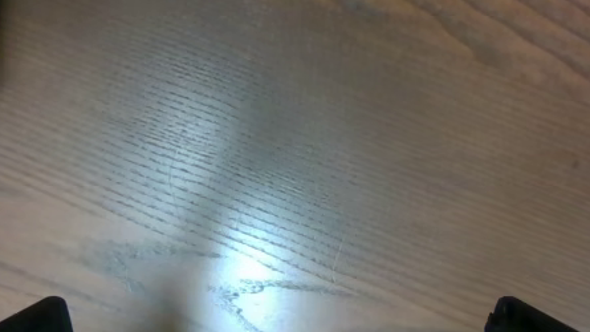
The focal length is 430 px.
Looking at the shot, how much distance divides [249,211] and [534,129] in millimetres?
190

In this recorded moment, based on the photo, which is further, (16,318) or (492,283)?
(492,283)

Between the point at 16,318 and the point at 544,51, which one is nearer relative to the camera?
the point at 16,318

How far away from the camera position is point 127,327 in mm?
329

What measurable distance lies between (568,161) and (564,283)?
9.7 cm

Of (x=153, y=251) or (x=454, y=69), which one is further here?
(x=153, y=251)

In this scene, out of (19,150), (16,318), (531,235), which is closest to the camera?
(16,318)

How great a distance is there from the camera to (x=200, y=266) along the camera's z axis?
0.309 metres

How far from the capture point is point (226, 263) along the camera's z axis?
1.011 ft

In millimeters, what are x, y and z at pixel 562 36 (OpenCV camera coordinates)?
(154, -75, 255)

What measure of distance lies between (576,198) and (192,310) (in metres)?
0.281

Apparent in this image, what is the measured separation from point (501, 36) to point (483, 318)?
0.205 m

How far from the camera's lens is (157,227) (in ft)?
0.973

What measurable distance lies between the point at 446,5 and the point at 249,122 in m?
0.132

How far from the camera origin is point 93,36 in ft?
0.816

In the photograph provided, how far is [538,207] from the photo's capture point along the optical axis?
0.969 feet

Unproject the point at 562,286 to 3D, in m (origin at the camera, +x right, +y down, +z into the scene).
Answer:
(0.195, 0.088, 0.320)

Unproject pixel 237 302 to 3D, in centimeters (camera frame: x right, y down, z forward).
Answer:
(-4.3, 10.2, 32.1)

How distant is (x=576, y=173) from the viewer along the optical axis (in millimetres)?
287

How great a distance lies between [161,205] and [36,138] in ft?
0.297

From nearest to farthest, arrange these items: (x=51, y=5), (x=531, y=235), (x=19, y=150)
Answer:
(x=51, y=5) < (x=19, y=150) < (x=531, y=235)

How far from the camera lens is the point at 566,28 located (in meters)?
0.253

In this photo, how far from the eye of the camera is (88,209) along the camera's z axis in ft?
0.953
